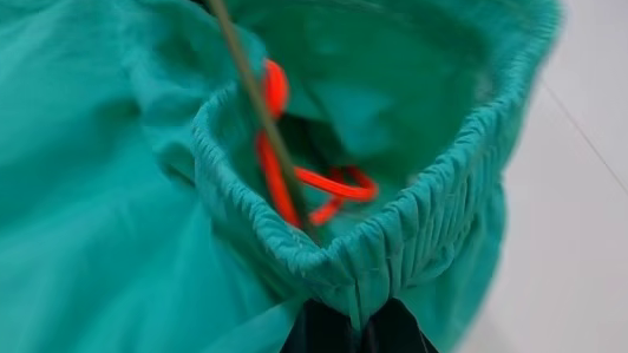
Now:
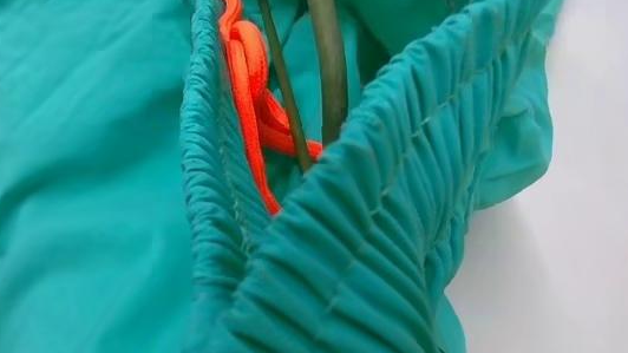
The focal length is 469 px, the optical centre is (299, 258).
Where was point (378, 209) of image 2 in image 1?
moved
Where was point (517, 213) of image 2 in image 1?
out of view
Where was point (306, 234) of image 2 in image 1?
moved
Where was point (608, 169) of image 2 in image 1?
[496, 304]
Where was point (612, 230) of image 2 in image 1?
out of view
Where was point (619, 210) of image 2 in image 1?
[508, 344]
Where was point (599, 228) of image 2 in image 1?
out of view
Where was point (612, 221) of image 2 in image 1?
out of view
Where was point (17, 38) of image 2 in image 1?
out of view
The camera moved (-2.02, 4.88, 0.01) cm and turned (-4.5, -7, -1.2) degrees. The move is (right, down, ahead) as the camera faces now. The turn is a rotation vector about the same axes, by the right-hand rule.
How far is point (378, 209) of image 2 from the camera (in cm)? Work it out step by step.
Match in image 1: it moved, so can't triangulate
Estimated depth ≈ 6.3 cm
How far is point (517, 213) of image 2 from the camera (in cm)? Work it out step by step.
Match in image 1: out of view, so can't triangulate
Estimated depth ≈ 20.6 cm
